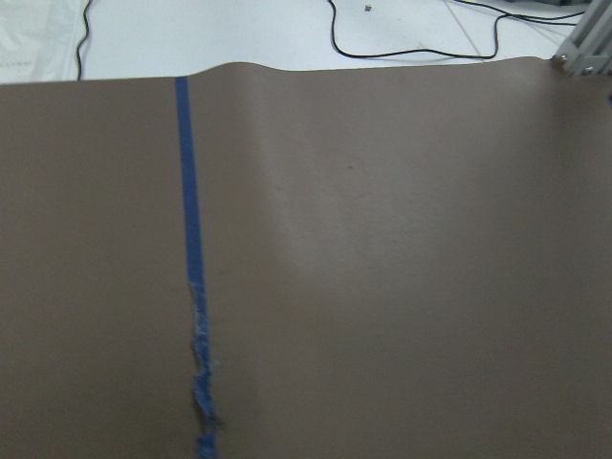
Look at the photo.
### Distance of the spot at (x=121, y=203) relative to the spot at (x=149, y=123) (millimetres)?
77 mm

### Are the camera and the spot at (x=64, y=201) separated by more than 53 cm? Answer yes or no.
no

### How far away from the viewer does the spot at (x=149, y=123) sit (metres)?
0.345 m

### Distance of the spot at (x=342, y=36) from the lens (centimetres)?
61.8 cm

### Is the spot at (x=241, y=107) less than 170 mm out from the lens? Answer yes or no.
no

